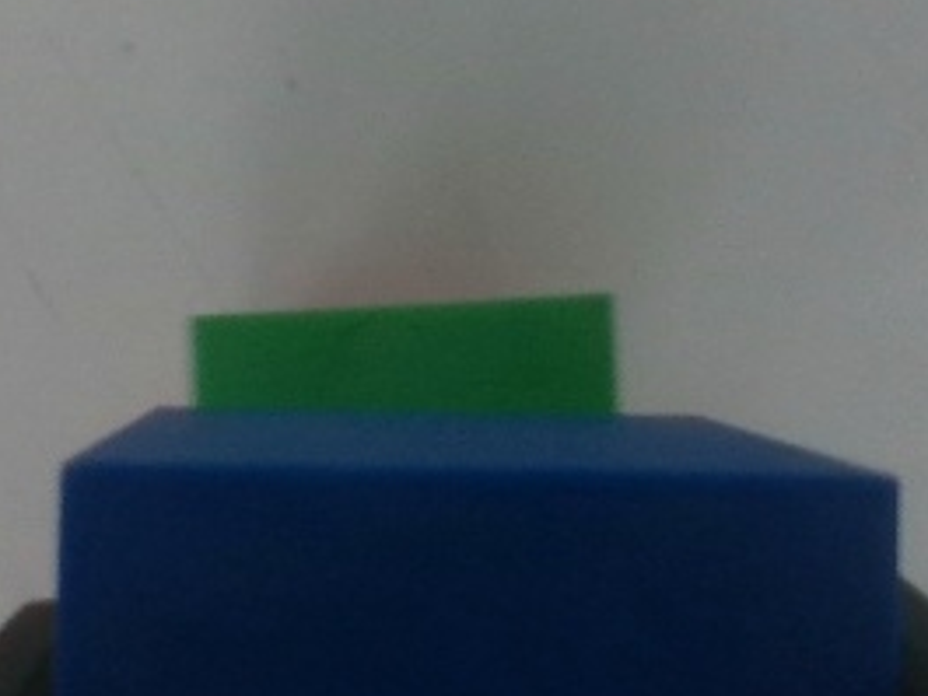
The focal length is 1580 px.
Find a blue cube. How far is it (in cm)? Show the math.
Position in the image: (474, 676)
Edge pixels: (57, 666), (898, 666)
Span in the image = 898 - 57 = 841 px
Real span ≈ 5.4 cm
Distance = focal length · real span / span in the image = 1580 · 5.4 / 841 = 10.1 cm
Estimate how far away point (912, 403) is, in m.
0.282
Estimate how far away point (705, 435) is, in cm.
25.6
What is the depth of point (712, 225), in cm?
28.3
